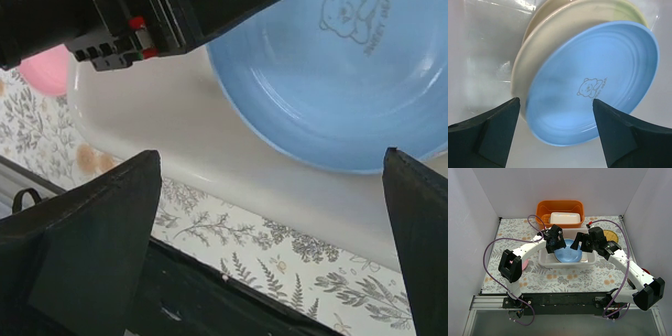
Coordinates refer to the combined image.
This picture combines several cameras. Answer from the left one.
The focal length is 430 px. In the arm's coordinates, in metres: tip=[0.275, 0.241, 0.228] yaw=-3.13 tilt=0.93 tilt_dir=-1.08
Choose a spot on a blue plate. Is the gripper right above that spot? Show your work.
Blue plate: pixel (369, 0)
Where the gripper would land: (395, 120)
Gap right in the image ~ -0.017 m
Gap up in the image ~ 0.074 m
Image right, in the arm's axes = (cos(yaw), sin(yaw)) = (cos(-3.13), sin(-3.13)) = (-1.000, -0.012)
Image up, in the arm's axes = (-sin(yaw), cos(yaw)) = (0.012, -1.000)
Move = gap right * image right + gap up * image up = -0.017 * (-1.000, -0.012) + 0.074 * (0.012, -1.000) = (0.018, -0.074) m
Target = tip + move = (0.275, 0.241) + (0.018, -0.074) = (0.293, 0.167) m
Distance to move = sqrt(0.018**2 + (-0.074)**2) = 0.076 m
Lined up (within 0.02 m)? 0.076 >= 0.02, so no
